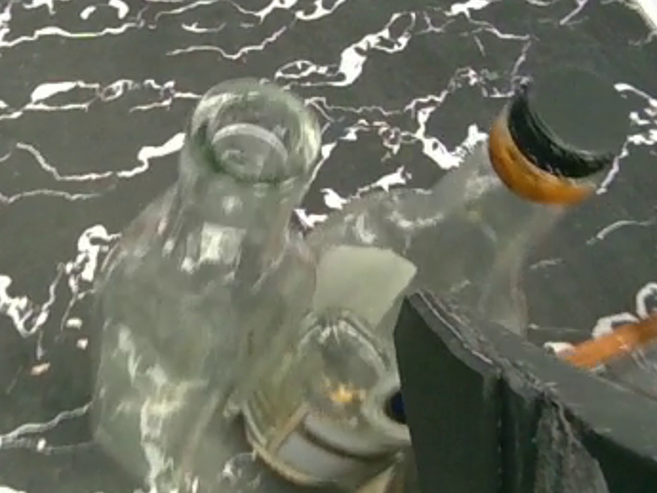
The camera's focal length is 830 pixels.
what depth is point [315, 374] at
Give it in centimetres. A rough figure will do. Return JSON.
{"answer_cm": 30}
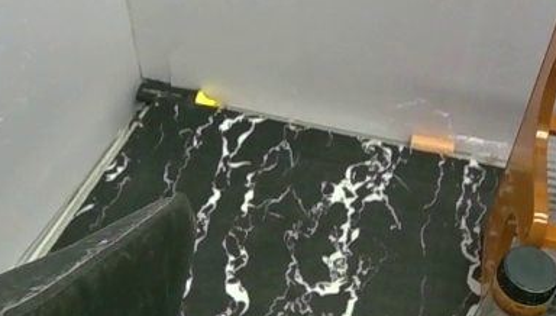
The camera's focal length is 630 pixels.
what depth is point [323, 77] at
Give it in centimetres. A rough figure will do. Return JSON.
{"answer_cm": 71}
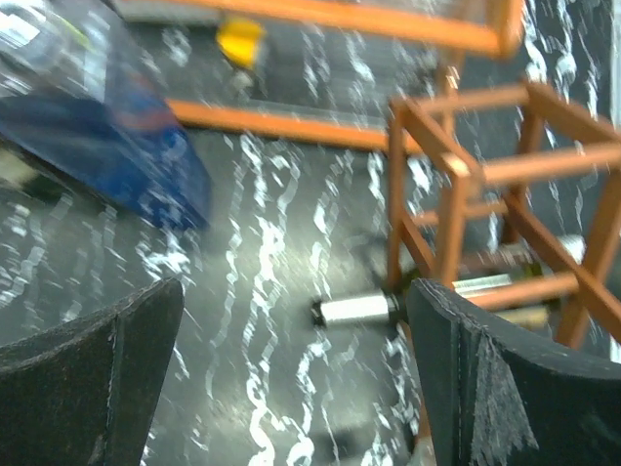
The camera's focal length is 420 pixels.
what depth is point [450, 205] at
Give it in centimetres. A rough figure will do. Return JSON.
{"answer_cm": 25}
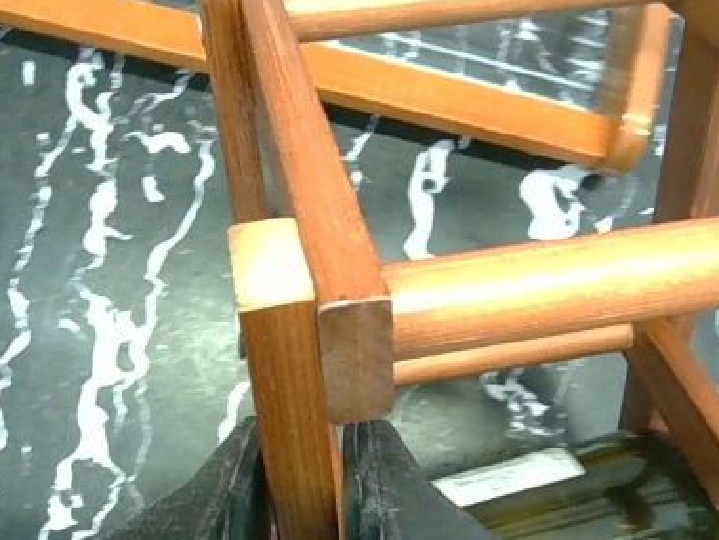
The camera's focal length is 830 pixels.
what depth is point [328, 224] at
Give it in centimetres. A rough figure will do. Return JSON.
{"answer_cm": 11}
